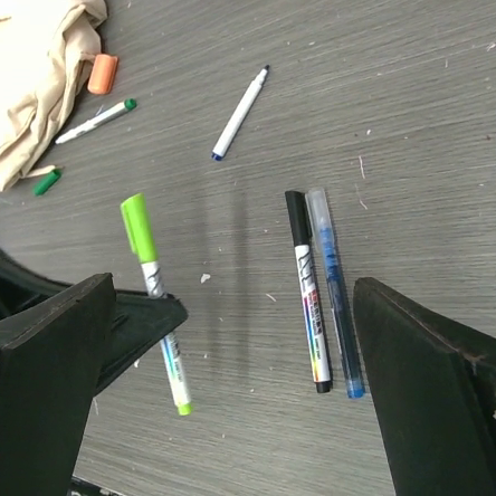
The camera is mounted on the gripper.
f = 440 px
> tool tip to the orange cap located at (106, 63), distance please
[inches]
15.4
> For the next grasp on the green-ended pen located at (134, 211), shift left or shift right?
left
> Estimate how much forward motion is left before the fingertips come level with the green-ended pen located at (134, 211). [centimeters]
9.4
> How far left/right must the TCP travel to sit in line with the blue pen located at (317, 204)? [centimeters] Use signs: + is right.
5.8
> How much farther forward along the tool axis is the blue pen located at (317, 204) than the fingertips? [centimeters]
13.1
